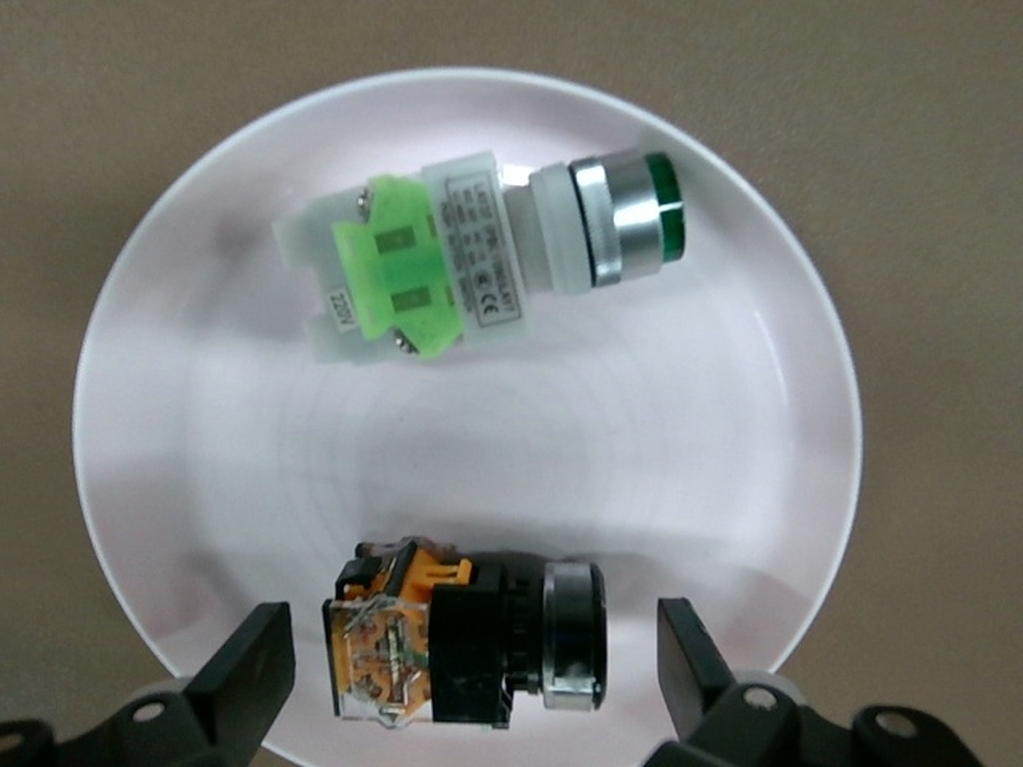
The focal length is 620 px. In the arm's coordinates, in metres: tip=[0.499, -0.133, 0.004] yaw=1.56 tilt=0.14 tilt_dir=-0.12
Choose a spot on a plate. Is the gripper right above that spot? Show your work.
Plate: at (665, 435)
Going straight down, the gripper lands at: (474, 611)
Gap right in the picture: about 0.051 m
Gap up in the picture: about 0.047 m
Picture right, in the arm's axes = (cos(yaw), sin(yaw)) = (cos(1.56), sin(1.56)) = (0.011, 1.000)
Picture up, in the arm's axes = (-sin(yaw), cos(yaw)) = (-1.000, 0.011)
Move = gap right * picture right + gap up * picture up = 0.051 * (0.011, 1.000) + 0.047 * (-1.000, 0.011) = (-0.046, 0.052) m
Target = tip + move = (0.499, -0.133) + (-0.046, 0.052) = (0.453, -0.081) m
Length of the move = sqrt((-0.046)^2 + 0.052^2) = 0.069 m
Lined up (within 0.02 m)? 0.069 >= 0.02, so no
